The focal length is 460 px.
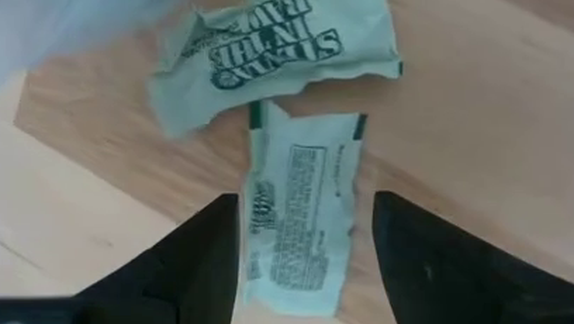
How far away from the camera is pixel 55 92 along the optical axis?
0.132 metres

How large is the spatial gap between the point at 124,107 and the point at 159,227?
3.9 cm

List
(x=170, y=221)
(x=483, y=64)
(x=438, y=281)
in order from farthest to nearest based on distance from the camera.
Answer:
1. (x=170, y=221)
2. (x=483, y=64)
3. (x=438, y=281)

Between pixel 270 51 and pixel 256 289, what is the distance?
7.1cm

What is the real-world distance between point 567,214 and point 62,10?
0.465 ft

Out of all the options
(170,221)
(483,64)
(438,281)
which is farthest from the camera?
(170,221)

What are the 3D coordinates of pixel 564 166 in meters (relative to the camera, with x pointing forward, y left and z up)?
(0.112, -0.067, -0.001)

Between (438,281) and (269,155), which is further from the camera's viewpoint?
(269,155)

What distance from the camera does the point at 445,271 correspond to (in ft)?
0.242

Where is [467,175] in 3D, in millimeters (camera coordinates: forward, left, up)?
(117, -46, -3)

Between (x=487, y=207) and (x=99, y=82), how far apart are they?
0.111m

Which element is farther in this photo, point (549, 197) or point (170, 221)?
point (170, 221)

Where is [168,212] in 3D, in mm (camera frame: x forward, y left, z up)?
(139, 36, -15)

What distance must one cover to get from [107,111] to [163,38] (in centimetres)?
3.0

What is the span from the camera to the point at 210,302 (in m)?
0.074

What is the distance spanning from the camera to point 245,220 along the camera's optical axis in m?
0.128

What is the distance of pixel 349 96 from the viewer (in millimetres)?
115

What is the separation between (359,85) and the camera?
0.114 meters

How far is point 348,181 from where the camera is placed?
0.390 feet

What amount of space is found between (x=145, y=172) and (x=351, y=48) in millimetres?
71

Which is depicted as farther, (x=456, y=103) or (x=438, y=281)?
(x=456, y=103)

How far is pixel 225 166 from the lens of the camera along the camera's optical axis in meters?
0.129

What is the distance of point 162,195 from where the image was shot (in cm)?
13.7
